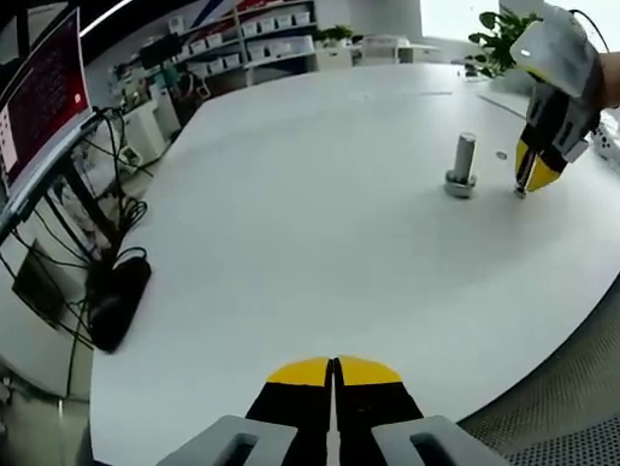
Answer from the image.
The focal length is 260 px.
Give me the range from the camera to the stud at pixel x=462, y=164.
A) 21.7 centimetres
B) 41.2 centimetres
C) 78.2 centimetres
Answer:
A
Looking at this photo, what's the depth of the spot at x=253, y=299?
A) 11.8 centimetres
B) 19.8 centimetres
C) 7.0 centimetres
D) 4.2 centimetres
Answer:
B
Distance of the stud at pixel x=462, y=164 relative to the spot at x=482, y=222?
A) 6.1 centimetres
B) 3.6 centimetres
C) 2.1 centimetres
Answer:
A
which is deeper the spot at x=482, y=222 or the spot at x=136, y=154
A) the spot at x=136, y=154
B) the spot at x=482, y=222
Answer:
A
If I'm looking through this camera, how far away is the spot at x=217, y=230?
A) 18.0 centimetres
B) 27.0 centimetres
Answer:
B
